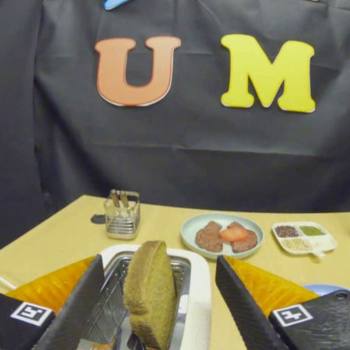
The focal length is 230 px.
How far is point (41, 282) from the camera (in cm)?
8.9
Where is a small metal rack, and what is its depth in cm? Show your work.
Position in the image: (122, 214)
Edge pixels: (104, 214), (140, 214)
Span in the image = 140 − 104 = 36 px
Actual span ≈ 8.3 cm
Depth = focal length × actual span / span in the image = 230 × 8.3 / 36 = 53.0 cm
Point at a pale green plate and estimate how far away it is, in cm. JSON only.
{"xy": [221, 225], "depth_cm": 57.3}
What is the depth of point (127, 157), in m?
0.826
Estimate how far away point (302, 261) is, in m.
0.391
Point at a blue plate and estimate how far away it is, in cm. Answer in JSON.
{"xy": [328, 288], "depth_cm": 24.9}
